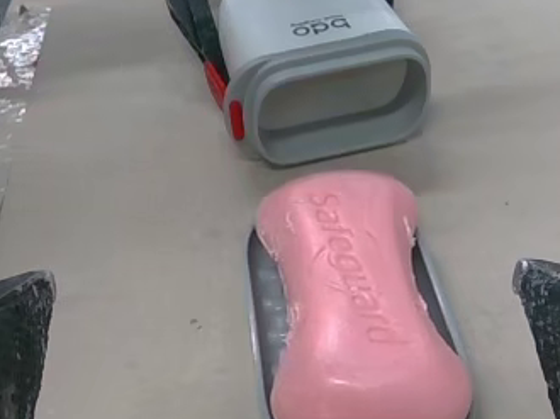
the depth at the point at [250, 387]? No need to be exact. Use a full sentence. The point at [250, 387] has a depth from the camera of 183 mm.
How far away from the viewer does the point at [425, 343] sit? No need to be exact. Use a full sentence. Seen from the camera, the point at [425, 343] lies at a depth of 158 mm.
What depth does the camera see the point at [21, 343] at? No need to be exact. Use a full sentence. The estimated depth of the point at [21, 343] from the camera is 82 mm.
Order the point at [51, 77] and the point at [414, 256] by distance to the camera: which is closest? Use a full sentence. Comparing the point at [51, 77] with the point at [414, 256], the nearer to the camera is the point at [414, 256].
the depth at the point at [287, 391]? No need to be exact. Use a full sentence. From where the picture was taken, the point at [287, 391] is about 158 mm away.
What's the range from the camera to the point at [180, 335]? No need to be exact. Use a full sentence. As far as I can tell, the point at [180, 335] is 196 mm from the camera.
